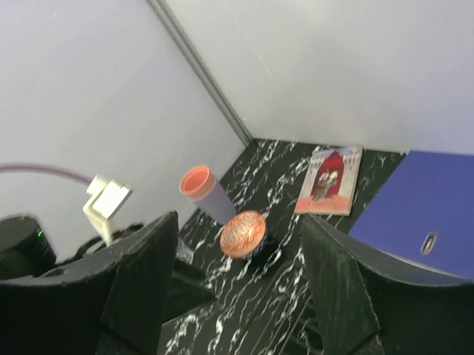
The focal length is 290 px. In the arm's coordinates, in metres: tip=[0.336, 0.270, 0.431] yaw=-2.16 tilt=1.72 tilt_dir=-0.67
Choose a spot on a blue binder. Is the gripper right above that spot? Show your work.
Blue binder: pixel (418, 220)
Spot straight below the gripper: below the picture
Offset right in the picture ≈ 0.144 m
Offset up in the picture ≈ 0.214 m
Picture right, in the arm's axes = (cos(yaw), sin(yaw)) = (cos(-2.16), sin(-2.16)) = (-0.556, -0.831)
Picture up, in the arm's axes = (-sin(yaw), cos(yaw)) = (0.831, -0.556)
Move = offset right × picture right + offset up × picture up = 0.144 × (-0.556, -0.831) + 0.214 × (0.831, -0.556) = (0.098, -0.239) m
New position = tip + move = (0.336, 0.270) + (0.098, -0.239) = (0.434, 0.031) m
Distance to move = √(0.098² + (-0.239)²) = 0.258 m
Lined up (within 0.02 m)? 0.258 ≥ 0.02, so no
